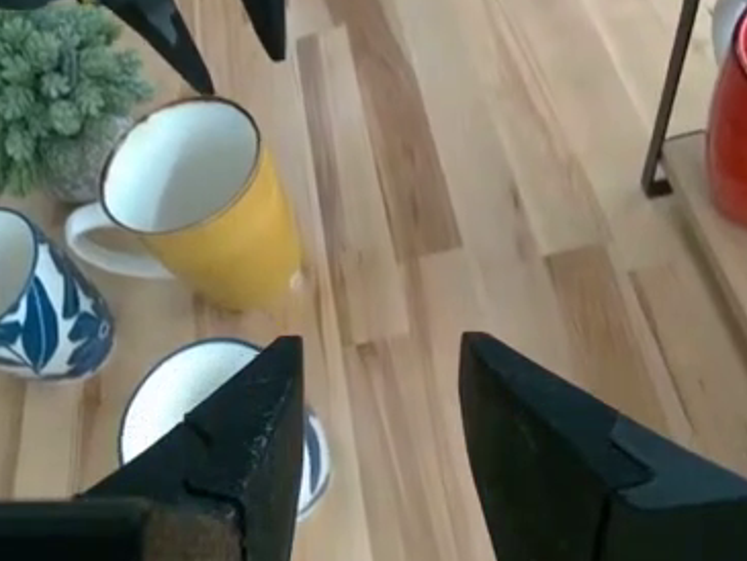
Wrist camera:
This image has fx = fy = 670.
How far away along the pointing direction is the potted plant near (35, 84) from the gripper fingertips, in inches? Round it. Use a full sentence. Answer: In the pointing direction, the distance still to close between the jaws and the potted plant near (35, 84) is 14 inches.
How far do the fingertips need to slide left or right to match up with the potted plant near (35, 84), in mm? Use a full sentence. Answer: The side offset from the fingertips to the potted plant near (35, 84) works out to 198 millimeters left.
